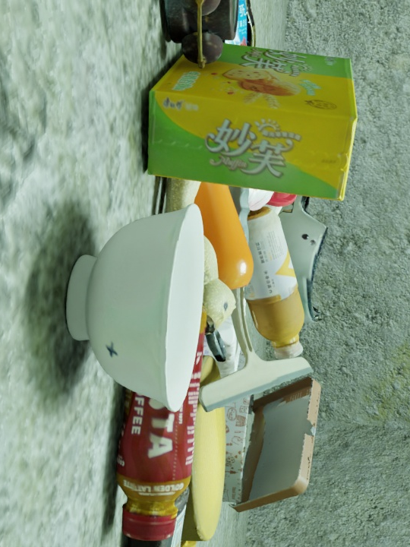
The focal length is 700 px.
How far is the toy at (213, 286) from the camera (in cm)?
59.9
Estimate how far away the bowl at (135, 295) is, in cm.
40.1
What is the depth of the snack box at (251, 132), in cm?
60.7
